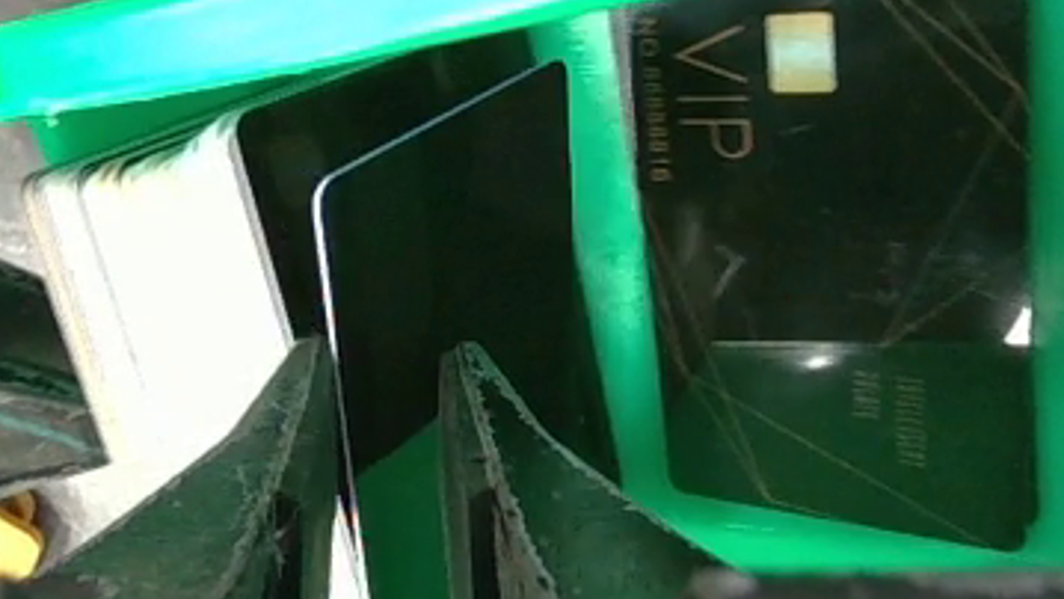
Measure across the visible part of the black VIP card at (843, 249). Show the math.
Physical span ≈ 5.1 cm
Opposite edges: (653, 253), (1027, 247)
Span in pixels = √((1027 - 653)² + (253 - 247)²) = 374 px
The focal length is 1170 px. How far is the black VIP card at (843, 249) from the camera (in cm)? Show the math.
Depth = focal length × physical span / span in pixels = 1170 × 5.1 / 374 = 16.0 cm
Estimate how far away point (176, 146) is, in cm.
16.4
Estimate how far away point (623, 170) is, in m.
0.177
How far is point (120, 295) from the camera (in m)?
0.178
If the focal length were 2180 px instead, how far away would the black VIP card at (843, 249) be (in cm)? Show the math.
Depth = focal length × physical span / span in pixels = 2180 × 5.1 / 374 = 29.7 cm
